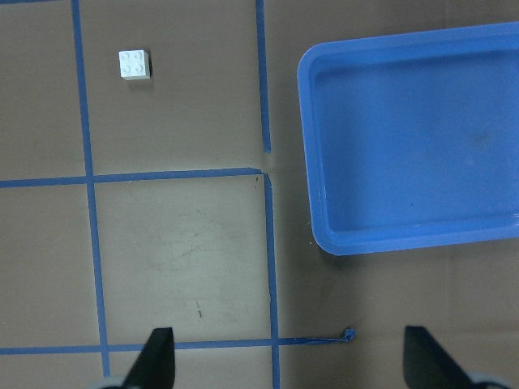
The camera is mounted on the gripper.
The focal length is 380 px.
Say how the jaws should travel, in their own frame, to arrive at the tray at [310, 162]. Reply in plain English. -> Relative to the jaws and in their own frame, the tray at [310, 162] is 0.048 meters right, 0.066 meters up and 0.319 meters forward.
